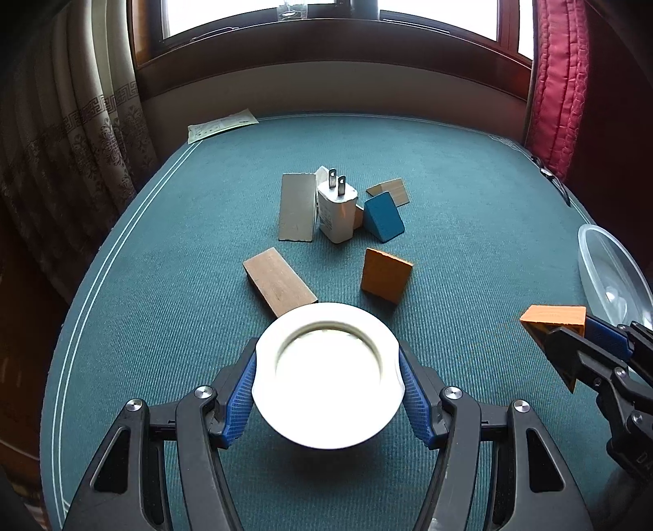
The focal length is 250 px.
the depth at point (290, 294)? Its depth is about 16.2cm.
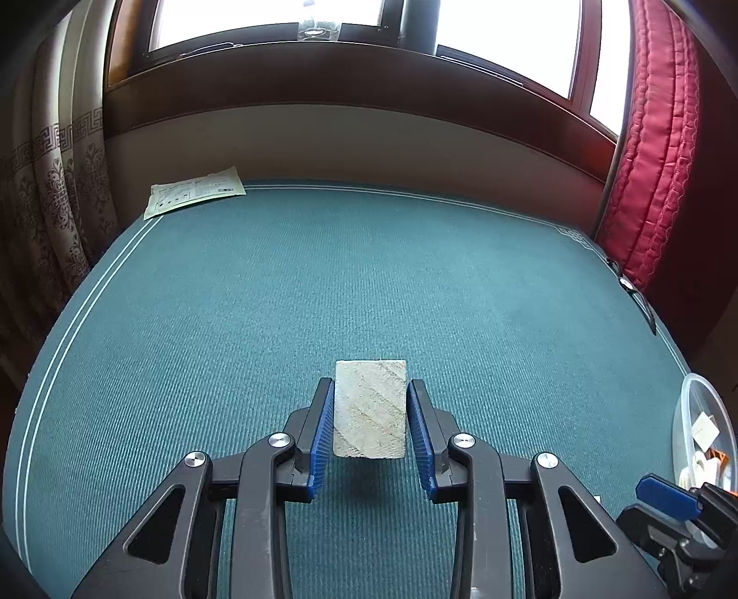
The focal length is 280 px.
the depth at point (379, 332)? Its depth is about 19.6cm.
